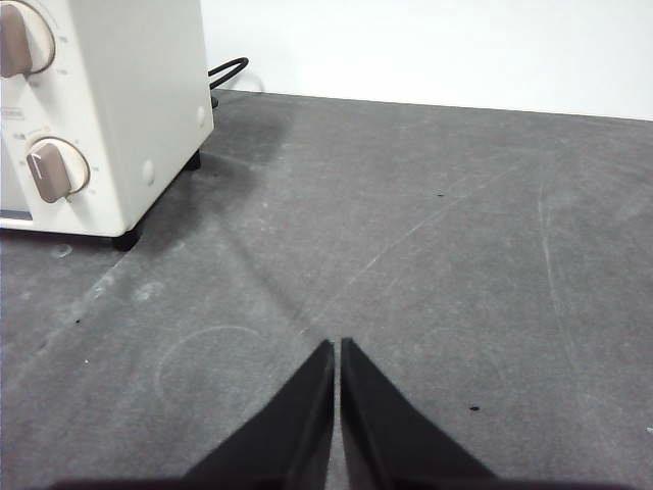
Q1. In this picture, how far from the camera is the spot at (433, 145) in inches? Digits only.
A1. 21.7

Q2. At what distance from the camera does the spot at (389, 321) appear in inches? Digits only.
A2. 11.8

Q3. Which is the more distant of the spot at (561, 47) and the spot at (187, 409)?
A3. spot at (561, 47)

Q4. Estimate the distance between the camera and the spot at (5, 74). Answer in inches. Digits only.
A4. 9.4

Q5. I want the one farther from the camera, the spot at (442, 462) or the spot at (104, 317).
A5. spot at (104, 317)

